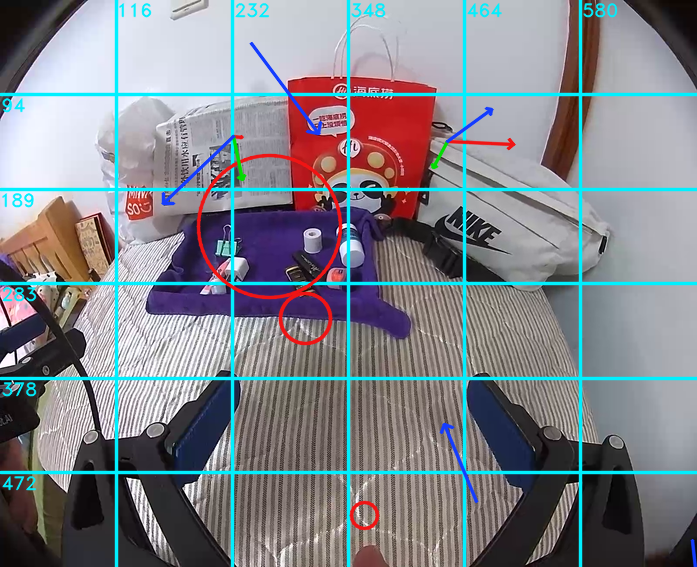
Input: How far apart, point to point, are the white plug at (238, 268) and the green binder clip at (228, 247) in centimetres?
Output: Approx. 7.8 cm.
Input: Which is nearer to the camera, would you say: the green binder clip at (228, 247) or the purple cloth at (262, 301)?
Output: The purple cloth.
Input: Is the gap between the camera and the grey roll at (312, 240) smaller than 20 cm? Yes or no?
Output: No.
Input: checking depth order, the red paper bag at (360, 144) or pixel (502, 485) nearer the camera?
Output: Pixel (502, 485).
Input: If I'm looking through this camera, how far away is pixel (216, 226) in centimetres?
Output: Approx. 45.0 cm.
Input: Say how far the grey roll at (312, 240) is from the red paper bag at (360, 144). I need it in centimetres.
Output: Approx. 17.6 cm.
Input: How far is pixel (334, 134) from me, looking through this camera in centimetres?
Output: Approx. 37.4 cm.
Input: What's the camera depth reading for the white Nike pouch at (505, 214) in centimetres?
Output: Approx. 34.5 cm.
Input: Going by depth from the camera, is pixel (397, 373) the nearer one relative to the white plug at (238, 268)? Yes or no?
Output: Yes.
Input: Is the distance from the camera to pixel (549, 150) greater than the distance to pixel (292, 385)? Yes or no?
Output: Yes.
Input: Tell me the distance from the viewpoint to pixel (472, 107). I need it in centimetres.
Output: Approx. 39.3 cm.
